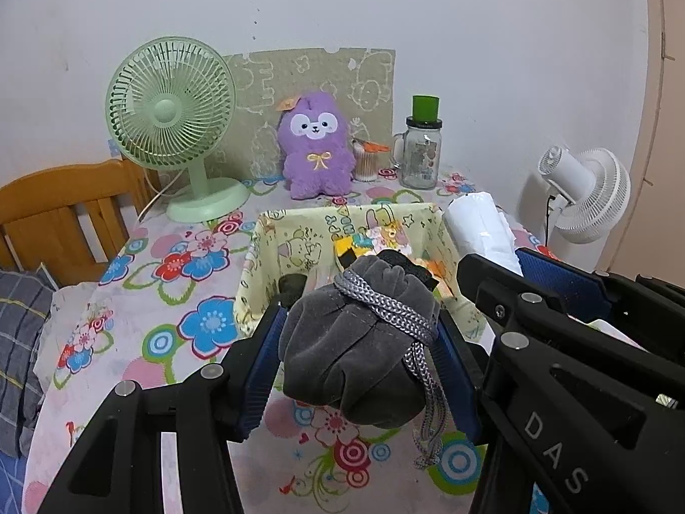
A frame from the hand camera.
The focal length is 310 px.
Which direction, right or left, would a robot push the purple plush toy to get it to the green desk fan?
left

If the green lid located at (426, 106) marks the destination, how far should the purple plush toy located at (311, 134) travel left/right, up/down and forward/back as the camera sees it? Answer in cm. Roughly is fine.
right by 21; up by 5; back by 1

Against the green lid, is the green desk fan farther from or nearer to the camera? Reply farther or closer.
closer

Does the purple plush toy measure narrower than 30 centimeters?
Yes

